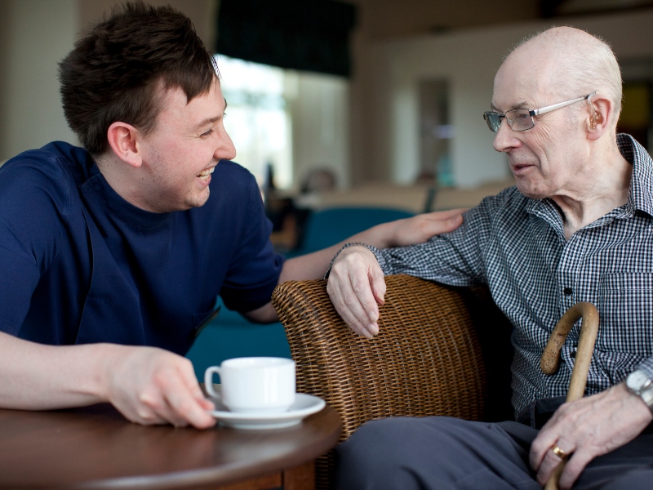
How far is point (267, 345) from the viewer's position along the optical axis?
2.44m

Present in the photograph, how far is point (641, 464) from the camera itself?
1047 mm

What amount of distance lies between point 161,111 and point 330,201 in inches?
124

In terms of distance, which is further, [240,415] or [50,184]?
[50,184]

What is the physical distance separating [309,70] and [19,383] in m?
7.50

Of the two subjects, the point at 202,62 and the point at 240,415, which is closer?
the point at 240,415

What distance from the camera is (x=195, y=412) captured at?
829 mm

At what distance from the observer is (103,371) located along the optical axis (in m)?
0.87

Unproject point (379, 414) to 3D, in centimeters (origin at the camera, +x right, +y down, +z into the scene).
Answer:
(9, 28, 126)

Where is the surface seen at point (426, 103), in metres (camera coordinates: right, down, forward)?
(1.18, -1.67, 9.11)

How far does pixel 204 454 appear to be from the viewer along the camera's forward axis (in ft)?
2.48

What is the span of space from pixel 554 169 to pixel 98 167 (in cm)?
79

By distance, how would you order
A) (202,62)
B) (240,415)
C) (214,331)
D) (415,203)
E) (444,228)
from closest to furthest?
1. (240,415)
2. (202,62)
3. (444,228)
4. (214,331)
5. (415,203)

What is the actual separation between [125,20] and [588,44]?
78 centimetres

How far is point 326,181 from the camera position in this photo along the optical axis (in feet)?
24.2

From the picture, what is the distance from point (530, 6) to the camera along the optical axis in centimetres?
1107

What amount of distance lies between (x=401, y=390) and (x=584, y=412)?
328mm

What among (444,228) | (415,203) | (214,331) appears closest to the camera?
(444,228)

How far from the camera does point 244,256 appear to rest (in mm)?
1565

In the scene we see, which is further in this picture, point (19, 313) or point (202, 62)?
point (202, 62)

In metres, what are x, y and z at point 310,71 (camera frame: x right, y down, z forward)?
(-0.17, -1.84, 8.16)

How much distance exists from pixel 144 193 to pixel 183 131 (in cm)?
13

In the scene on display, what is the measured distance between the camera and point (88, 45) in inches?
48.9
